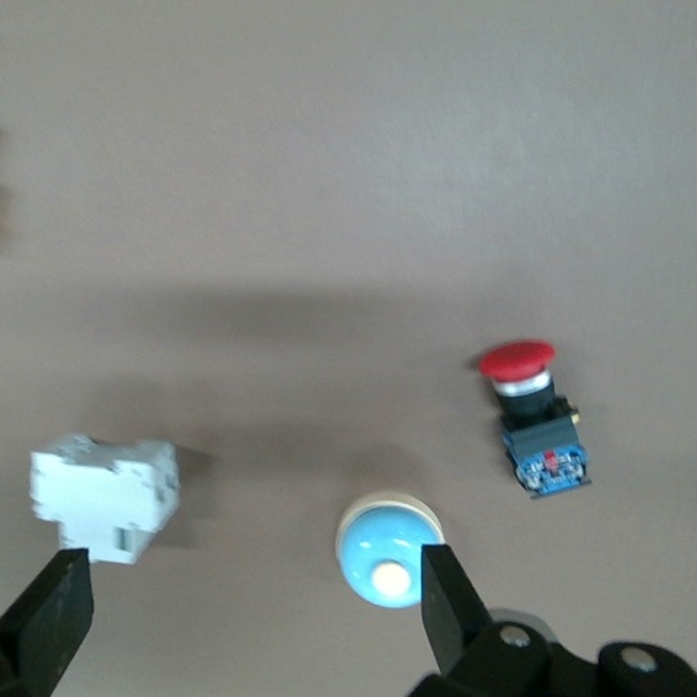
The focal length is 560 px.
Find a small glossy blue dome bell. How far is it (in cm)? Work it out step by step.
Position in the image: (384, 530)
Edge pixels: (365, 598), (406, 496)
Apparent size = √((406 - 365)² + (598 - 496)²) = 110 px
Physical size ≈ 6.3 cm
Distance = focal length · physical size / apparent size = 560 · 6.3 / 110 = 32.1 cm
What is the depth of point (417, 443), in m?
0.331
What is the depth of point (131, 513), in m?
0.329
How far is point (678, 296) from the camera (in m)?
0.293
